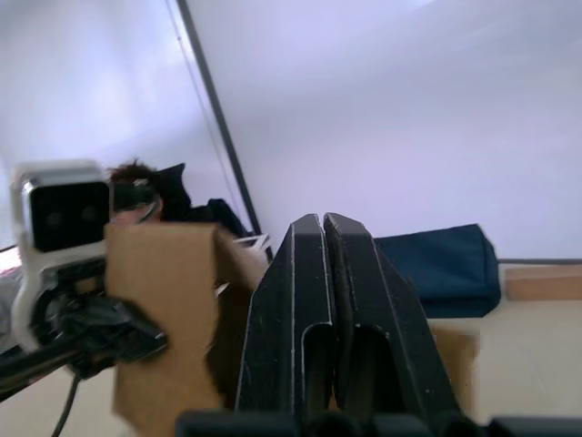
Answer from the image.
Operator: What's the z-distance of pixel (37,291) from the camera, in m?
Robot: 0.195 m
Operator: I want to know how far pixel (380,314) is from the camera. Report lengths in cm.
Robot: 6.2 cm
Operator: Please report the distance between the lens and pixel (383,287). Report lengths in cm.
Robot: 6.7 cm
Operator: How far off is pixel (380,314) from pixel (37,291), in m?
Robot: 0.207 m
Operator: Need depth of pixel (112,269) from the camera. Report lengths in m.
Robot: 0.174 m
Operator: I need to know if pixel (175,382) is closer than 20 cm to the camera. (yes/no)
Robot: Yes
